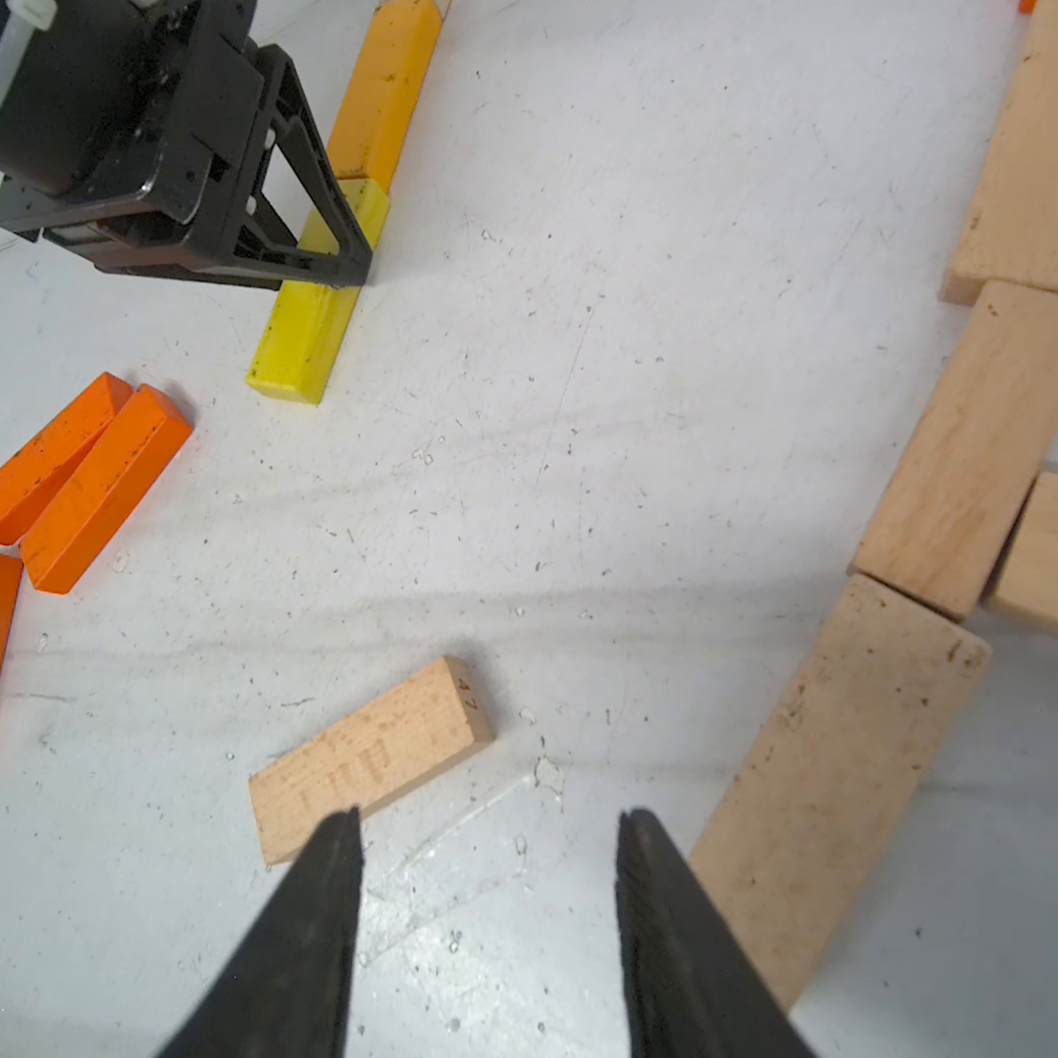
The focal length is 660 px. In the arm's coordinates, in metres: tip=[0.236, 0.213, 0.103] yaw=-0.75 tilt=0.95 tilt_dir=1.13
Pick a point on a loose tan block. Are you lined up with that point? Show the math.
Loose tan block: at (371, 757)
Where the gripper would land, going straight down: (625, 824)
Offset right in the image ≈ -0.069 m
Offset up in the image ≈ 0.015 m
Image right, in the arm's axes = (cos(yaw), sin(yaw)) = (cos(-0.75), sin(-0.75)) = (0.732, -0.682)
Image up, in the arm's axes = (-sin(yaw), cos(yaw)) = (0.682, 0.732)
Move = offset right × image right + offset up × image up = -0.069 × (0.732, -0.682) + 0.015 × (0.682, 0.732) = (-0.040, 0.058) m
Target = tip + move = (0.236, 0.213) + (-0.040, 0.058) = (0.196, 0.271) m
Distance to move = √((-0.040)² + 0.058²) = 0.070 m
Lined up (within 0.02 m)? 0.070 ≥ 0.02, so no
